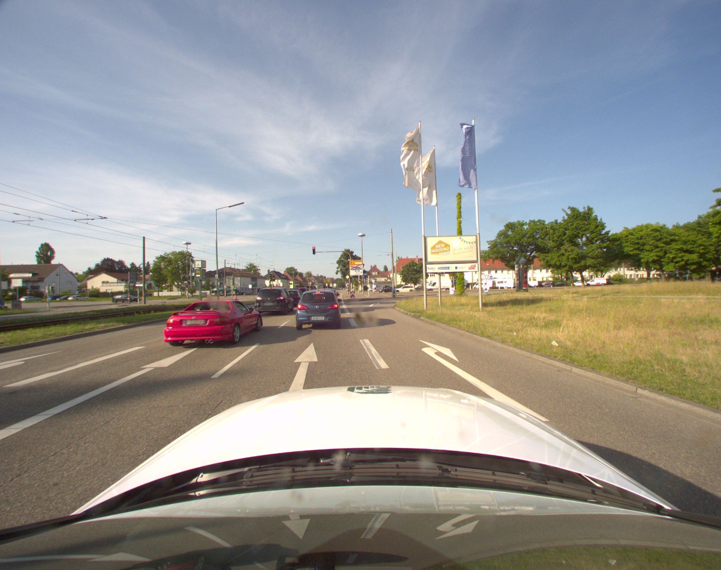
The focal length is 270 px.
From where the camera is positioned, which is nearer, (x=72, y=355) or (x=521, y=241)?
(x=72, y=355)

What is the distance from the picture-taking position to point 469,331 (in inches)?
341

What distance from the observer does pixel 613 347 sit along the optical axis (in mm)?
6080

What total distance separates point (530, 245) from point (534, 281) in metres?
30.1

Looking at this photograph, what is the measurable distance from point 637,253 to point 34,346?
55660 millimetres

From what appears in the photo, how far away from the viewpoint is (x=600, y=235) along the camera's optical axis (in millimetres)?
33932

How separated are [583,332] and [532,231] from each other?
52.3 meters

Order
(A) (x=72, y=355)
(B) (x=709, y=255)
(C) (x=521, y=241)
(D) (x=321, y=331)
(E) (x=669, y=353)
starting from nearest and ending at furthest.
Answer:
1. (E) (x=669, y=353)
2. (A) (x=72, y=355)
3. (D) (x=321, y=331)
4. (B) (x=709, y=255)
5. (C) (x=521, y=241)

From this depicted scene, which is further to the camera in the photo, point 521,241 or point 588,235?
point 521,241

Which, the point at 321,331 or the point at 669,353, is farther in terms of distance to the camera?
the point at 321,331

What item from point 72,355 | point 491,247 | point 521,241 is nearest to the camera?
point 72,355

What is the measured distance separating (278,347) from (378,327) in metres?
4.39

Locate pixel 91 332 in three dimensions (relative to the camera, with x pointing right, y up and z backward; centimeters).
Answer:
(-941, -166, -926)

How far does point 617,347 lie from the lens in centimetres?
623

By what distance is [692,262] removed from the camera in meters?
34.9

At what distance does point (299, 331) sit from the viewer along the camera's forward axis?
9746 mm

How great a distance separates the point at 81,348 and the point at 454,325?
11255 millimetres

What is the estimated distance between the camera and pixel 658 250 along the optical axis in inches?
1412

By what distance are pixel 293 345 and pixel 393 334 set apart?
3249 mm

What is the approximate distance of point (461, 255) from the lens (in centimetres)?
1582

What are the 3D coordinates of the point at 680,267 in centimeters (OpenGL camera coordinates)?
(4379, 220, -3750)

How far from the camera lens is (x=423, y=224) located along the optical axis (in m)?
15.8

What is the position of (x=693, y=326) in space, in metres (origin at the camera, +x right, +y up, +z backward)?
(10.20, -1.33, -8.38)
